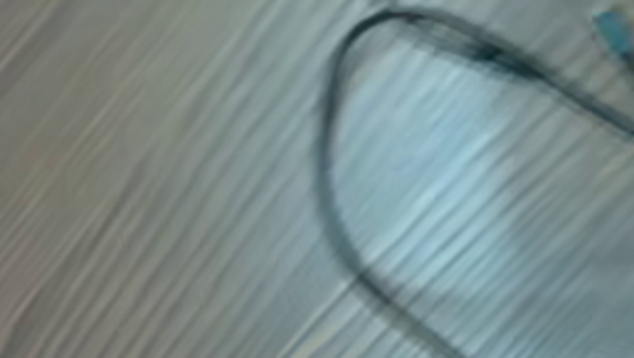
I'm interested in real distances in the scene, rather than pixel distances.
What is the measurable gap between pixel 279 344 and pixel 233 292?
0.116 ft

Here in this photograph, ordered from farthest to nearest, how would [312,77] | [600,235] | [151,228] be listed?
[151,228], [312,77], [600,235]

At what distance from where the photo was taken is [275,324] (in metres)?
0.416

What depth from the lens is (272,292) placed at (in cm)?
41.5

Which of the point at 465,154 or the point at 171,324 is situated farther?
the point at 171,324

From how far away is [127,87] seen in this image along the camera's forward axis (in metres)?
0.426

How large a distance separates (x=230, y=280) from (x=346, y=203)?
73 mm

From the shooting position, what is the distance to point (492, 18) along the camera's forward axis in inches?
14.60

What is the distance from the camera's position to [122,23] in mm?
424

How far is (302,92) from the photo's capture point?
400 millimetres

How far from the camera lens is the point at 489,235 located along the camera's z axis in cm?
38.1

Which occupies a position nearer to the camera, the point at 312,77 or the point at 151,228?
the point at 312,77

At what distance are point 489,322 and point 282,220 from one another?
0.114 meters

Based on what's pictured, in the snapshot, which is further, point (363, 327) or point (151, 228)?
point (151, 228)

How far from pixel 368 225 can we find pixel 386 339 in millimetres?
57

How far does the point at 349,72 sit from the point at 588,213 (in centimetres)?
13.4

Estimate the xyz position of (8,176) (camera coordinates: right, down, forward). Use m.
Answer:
(-0.161, -0.002, 0.450)

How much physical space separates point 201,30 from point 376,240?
0.451ft

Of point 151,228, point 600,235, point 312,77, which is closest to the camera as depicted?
point 600,235

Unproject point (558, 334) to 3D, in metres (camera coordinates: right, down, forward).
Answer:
(0.117, 0.075, 0.376)

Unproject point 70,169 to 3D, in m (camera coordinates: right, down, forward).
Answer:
(-0.126, -0.006, 0.440)

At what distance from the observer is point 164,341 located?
43.4cm

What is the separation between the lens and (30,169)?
446 millimetres
